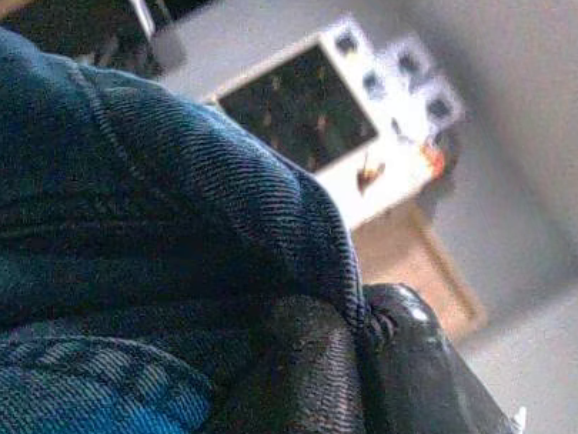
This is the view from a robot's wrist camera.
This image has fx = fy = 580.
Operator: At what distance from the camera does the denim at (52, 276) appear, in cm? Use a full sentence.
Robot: The denim at (52, 276) appears at a camera distance of 9.8 centimetres.
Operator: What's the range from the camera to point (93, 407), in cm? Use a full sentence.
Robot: Along the camera's viewing axis, point (93, 407) is 7.2 centimetres out.
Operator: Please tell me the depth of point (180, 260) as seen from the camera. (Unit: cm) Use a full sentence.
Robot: The depth of point (180, 260) is 9.9 centimetres.
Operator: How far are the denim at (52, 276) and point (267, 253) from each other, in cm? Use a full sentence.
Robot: The vector from the denim at (52, 276) to point (267, 253) has a length of 3.9 centimetres.
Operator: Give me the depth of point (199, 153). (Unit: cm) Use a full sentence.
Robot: Relative to the camera, point (199, 153) sits at a depth of 9.2 centimetres.
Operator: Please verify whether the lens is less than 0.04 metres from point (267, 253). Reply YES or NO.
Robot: NO.
